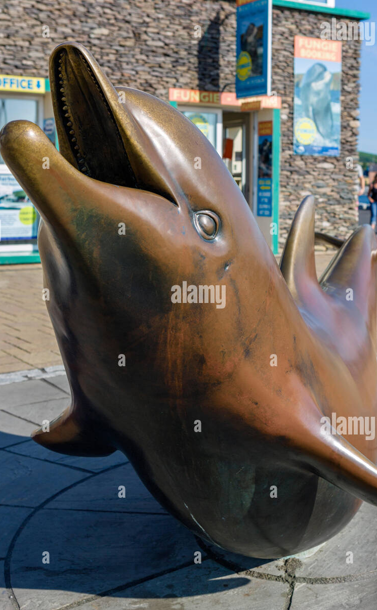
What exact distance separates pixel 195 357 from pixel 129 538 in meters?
1.36

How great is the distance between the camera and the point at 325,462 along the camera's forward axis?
210 centimetres

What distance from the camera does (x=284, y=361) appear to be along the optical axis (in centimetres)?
215

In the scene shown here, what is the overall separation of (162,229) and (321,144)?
15.9 m

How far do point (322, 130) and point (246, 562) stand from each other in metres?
15.4

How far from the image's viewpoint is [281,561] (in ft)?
9.14

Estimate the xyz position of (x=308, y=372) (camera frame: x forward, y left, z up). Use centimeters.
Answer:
(227, -40, -22)

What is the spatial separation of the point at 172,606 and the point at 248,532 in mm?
411

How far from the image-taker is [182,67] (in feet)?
49.3

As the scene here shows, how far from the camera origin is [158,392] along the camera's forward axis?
1999 millimetres

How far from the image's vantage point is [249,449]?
2.14m

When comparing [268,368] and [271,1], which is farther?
[271,1]

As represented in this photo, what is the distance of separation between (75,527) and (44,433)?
2.18ft

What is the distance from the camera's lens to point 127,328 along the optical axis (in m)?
1.89

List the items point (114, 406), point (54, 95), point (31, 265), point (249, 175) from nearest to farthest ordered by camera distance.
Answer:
point (54, 95), point (114, 406), point (31, 265), point (249, 175)

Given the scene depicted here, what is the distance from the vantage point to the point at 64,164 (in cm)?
170

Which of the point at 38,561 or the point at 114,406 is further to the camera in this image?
the point at 38,561

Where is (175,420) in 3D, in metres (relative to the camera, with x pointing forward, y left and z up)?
(2.07, 0.04, -0.35)

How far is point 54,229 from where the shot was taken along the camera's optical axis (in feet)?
5.78

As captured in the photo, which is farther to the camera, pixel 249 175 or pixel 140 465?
pixel 249 175

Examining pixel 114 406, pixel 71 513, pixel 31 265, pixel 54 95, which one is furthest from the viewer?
pixel 31 265

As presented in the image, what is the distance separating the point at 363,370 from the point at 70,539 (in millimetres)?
1451

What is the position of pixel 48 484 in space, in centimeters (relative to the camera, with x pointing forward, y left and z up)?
(357, 73, -94)
